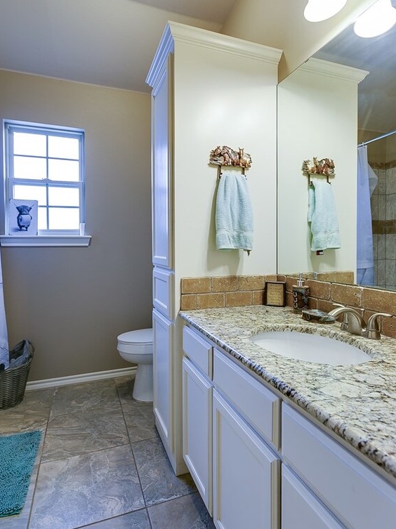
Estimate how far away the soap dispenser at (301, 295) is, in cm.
146.9
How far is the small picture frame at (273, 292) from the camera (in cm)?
161.8
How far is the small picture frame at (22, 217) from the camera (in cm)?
250.6
